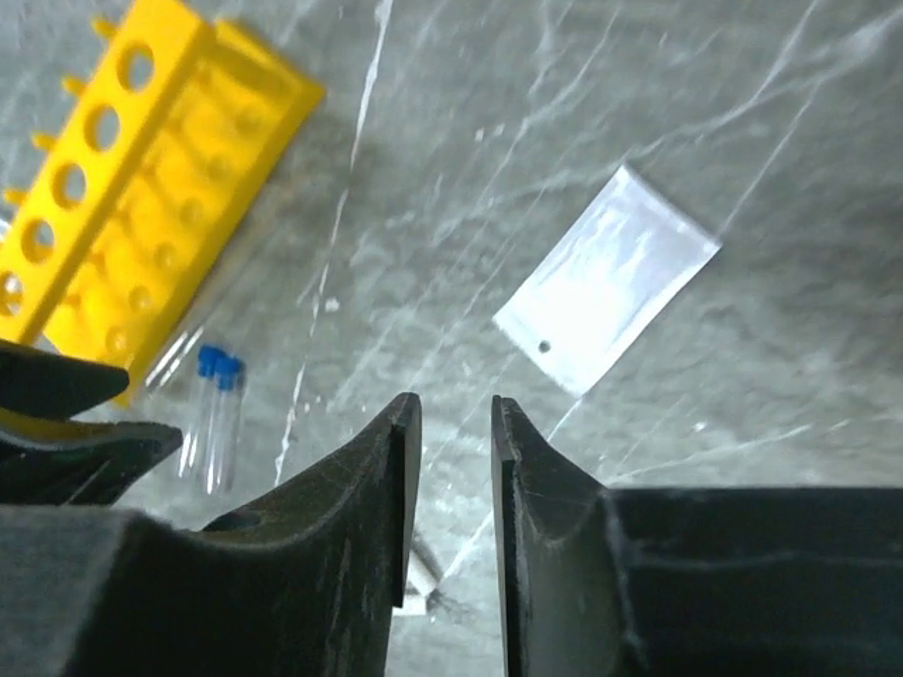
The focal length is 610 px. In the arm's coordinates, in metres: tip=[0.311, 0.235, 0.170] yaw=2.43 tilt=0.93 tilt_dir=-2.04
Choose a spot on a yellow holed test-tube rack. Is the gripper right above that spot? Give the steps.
Yellow holed test-tube rack: at (196, 105)
Where the gripper would land: (569, 379)
Offset right in the picture ≈ -0.210 m
Offset up in the picture ≈ 0.155 m
Picture right, in the arm's axes = (cos(yaw), sin(yaw)) = (cos(2.43), sin(2.43)) = (-0.757, 0.653)
Picture up, in the arm's axes = (-sin(yaw), cos(yaw)) = (-0.653, -0.757)
Move = offset right × picture right + offset up × picture up = -0.210 × (-0.757, 0.653) + 0.155 × (-0.653, -0.757) = (0.058, -0.254) m
Target = tip + move = (0.311, 0.235) + (0.058, -0.254) = (0.369, -0.019) m
Distance to move = √(0.058² + (-0.254)²) = 0.261 m
Lined up (within 0.02 m)? 0.261 ≥ 0.02, so no
